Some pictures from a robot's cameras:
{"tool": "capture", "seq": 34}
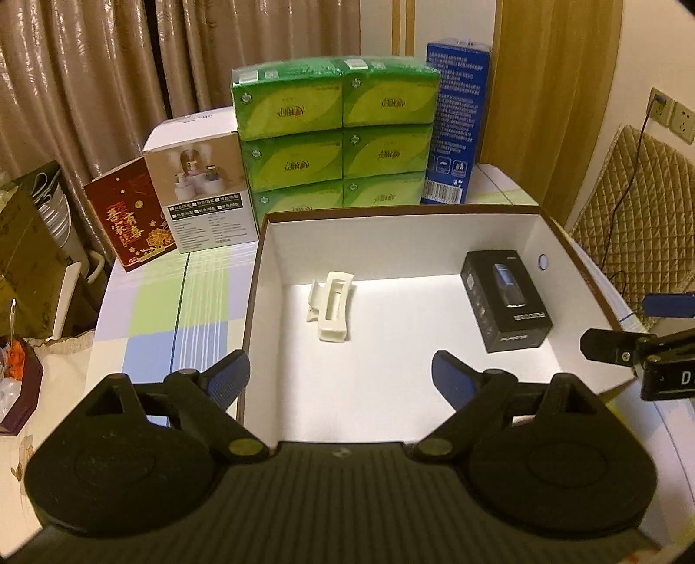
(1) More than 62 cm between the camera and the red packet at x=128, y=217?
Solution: no
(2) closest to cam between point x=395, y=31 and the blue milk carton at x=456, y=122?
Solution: the blue milk carton at x=456, y=122
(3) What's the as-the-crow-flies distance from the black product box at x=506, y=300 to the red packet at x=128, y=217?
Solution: 51.6 cm
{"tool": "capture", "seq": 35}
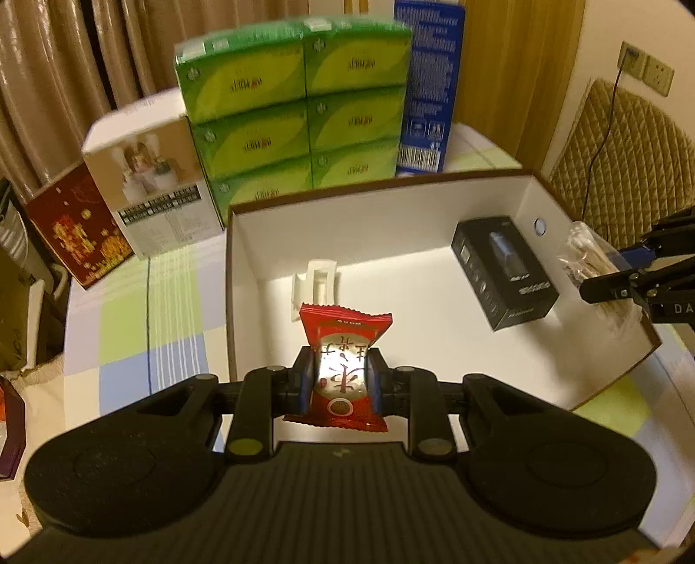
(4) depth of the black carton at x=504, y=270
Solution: 32.0 cm
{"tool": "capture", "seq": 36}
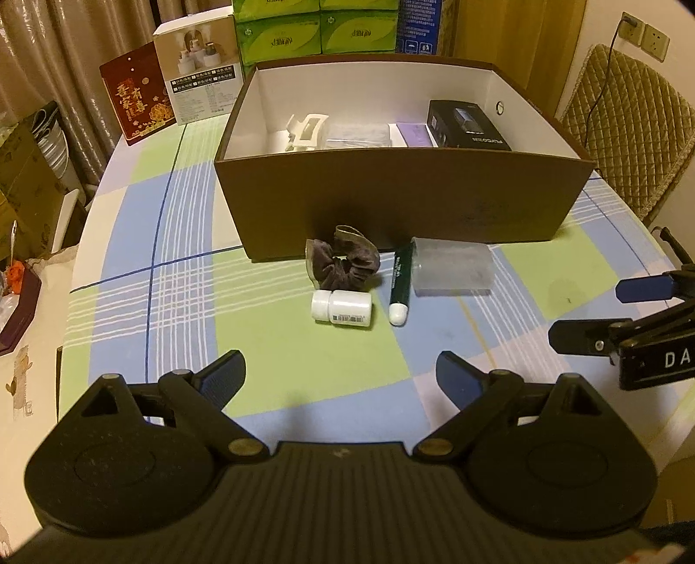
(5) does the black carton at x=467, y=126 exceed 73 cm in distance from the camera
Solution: no
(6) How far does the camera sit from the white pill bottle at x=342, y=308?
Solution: 26.0 cm
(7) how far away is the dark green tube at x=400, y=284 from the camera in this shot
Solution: 28.2 cm
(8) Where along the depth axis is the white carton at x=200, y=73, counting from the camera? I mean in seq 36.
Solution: 41.5 cm
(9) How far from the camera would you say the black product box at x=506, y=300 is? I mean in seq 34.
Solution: 34.6 cm
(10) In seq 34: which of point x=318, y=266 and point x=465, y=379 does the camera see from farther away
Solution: point x=318, y=266
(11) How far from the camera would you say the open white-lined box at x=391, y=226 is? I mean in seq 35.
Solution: 34.7 cm
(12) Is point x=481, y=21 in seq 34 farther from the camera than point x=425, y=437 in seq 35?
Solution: yes
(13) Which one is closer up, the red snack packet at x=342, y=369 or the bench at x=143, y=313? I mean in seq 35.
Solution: the red snack packet
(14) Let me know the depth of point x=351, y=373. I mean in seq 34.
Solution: 33.6 cm
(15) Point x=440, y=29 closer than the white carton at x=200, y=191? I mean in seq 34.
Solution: no
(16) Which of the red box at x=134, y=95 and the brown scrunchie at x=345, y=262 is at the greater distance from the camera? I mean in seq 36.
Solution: the red box
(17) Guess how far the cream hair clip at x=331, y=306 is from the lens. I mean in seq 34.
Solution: 37.6 cm
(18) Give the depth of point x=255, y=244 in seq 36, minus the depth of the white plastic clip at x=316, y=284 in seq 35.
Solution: -4.7 cm
